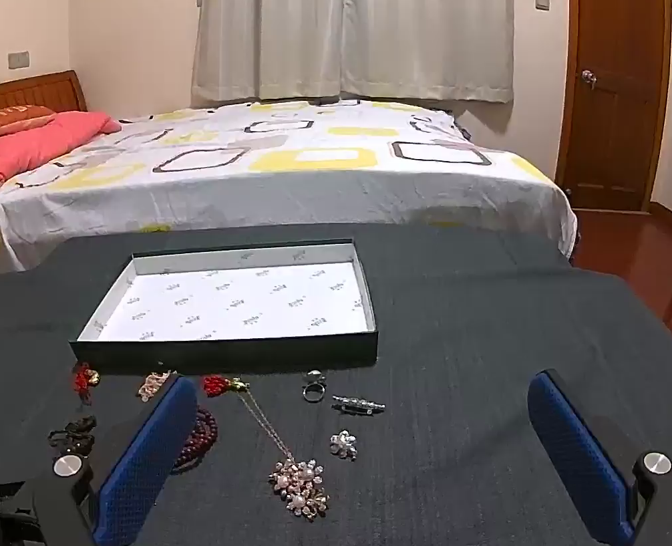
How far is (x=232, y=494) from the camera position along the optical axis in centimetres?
26.5

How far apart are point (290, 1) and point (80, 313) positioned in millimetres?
1845

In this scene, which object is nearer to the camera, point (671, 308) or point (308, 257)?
point (308, 257)

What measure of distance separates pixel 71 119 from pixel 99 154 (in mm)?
513

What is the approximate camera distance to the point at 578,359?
0.37 meters

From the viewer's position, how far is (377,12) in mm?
1698

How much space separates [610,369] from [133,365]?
0.49 m

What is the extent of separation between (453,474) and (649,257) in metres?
2.03

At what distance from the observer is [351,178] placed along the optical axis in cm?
73.1

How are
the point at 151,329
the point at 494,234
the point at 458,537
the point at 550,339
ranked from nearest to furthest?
1. the point at 458,537
2. the point at 550,339
3. the point at 151,329
4. the point at 494,234

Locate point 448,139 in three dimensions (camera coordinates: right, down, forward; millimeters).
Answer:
(323, -387, 1113)

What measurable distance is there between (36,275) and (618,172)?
2794 mm

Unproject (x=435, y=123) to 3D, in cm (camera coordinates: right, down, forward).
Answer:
(38.8, -58.6, 150.5)

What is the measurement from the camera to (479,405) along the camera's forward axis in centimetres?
33.1

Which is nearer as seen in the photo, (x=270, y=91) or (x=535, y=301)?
(x=535, y=301)

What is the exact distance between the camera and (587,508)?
0.212ft

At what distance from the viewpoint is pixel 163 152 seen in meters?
1.06

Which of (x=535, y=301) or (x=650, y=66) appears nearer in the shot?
(x=535, y=301)

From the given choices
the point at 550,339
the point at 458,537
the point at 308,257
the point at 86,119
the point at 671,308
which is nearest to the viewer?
the point at 458,537

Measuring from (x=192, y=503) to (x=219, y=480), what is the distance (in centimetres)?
2.9

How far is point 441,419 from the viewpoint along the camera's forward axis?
1.055ft

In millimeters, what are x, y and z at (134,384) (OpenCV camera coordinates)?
(-202, 111, 364)

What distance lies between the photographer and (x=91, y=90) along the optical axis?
1.98 meters
